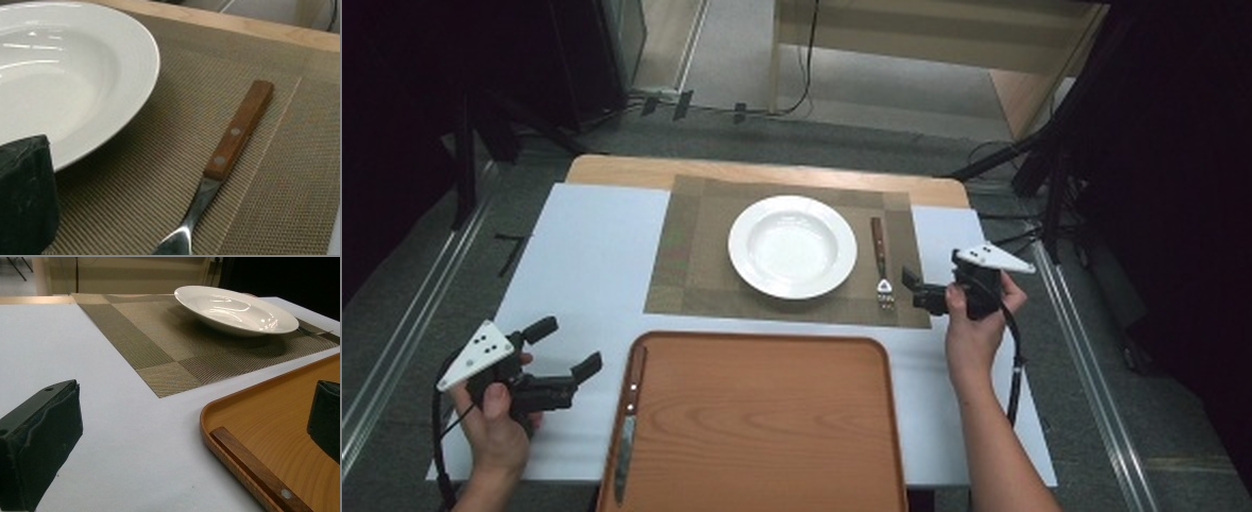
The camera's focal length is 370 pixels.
Please estimate how far the fork at (208, 188) lies from the point at (216, 4). [m]
~1.906 metres
depth of the fork at (208, 188)
[m]
~0.209 metres
What distance is the point at (34, 190) from the camera at, in m?
~0.079 metres
Depth-wise, how much farther is the point at (238, 46) than the point at (133, 210), in m?
~0.119 metres
Now find how far the point at (34, 190) is from the point at (238, 46). [m]
~0.280 metres
Between the point at (25, 203) and the point at (173, 203), how far is it, in m?
~0.141 metres
whats closer to the camera the point at (216, 4) or the point at (25, 203)
the point at (25, 203)
Camera distance of the point at (173, 203), in m?
~0.210 metres
